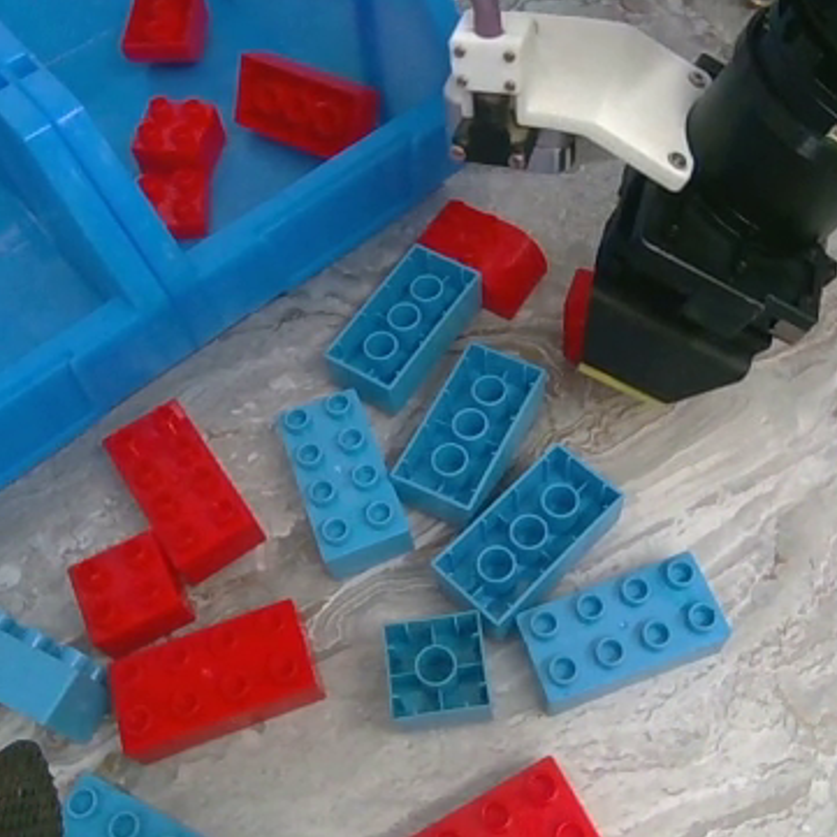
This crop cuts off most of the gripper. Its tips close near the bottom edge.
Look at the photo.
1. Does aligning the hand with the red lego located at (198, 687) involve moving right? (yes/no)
No
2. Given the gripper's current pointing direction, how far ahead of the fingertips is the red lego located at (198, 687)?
6.4 inches
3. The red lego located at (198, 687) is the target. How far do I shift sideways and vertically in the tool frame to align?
Left by 3.6 inches / down by 4.7 inches
